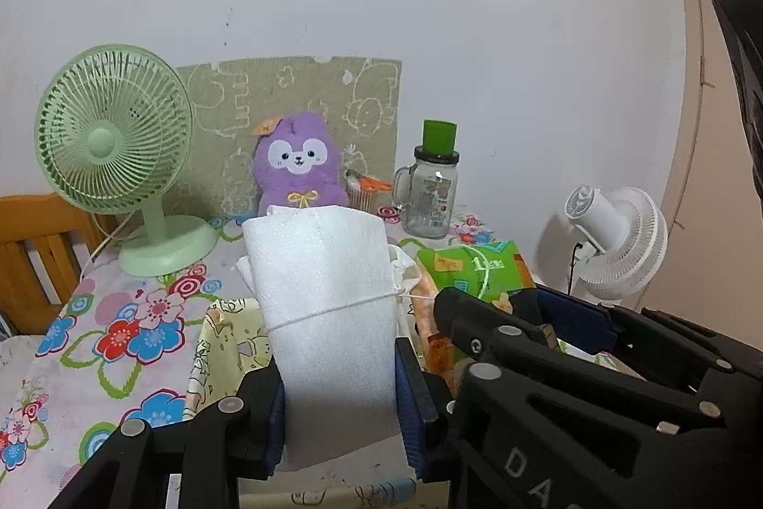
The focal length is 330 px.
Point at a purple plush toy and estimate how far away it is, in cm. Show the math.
Location: (294, 164)
Edge pixels: (251, 169), (339, 157)
Span in the image = sqrt((339 - 251)^2 + (169 - 157)^2) = 89 px
Actual span: about 13.8 cm
Depth = focal length * actual span / span in the image = 330 * 13.8 / 89 = 51.2 cm
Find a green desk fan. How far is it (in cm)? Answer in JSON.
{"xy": [112, 131], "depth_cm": 27.9}
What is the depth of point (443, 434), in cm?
6.6
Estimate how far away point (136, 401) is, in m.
0.251
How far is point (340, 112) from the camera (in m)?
0.539
